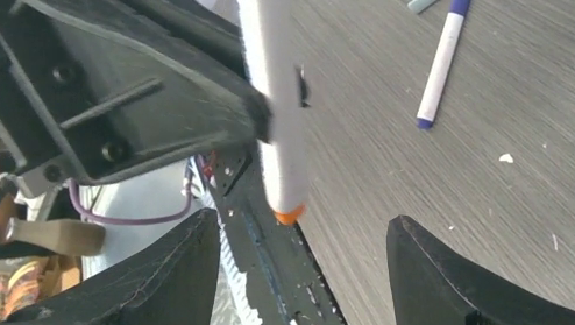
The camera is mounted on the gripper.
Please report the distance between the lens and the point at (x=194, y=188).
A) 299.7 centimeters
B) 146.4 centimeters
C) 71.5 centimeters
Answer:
C
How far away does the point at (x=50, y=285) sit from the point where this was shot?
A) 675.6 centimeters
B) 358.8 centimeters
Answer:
B
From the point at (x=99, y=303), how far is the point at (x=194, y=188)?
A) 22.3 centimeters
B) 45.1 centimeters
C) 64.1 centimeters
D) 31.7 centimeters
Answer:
C
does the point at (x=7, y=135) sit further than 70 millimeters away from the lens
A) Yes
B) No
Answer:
A
